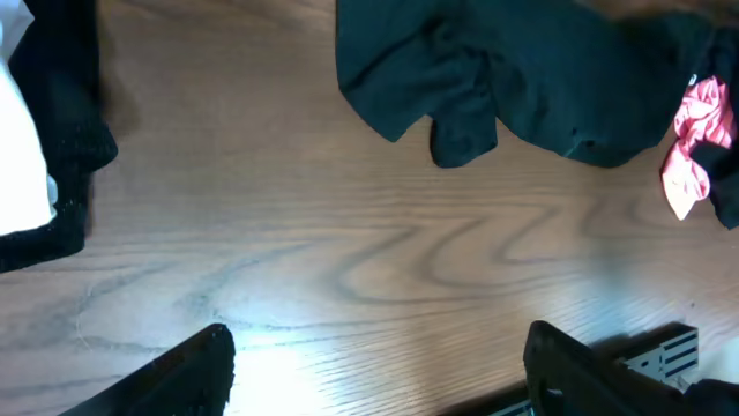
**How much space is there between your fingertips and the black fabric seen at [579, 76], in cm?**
44.6cm

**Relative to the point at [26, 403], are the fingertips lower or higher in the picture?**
higher

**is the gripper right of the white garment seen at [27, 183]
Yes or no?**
yes

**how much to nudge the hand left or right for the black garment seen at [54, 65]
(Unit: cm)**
left 16.9cm

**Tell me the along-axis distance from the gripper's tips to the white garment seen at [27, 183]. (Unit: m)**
0.095m

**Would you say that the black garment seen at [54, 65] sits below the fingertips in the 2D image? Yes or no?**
no

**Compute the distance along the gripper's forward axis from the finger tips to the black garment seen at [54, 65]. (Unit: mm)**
140mm

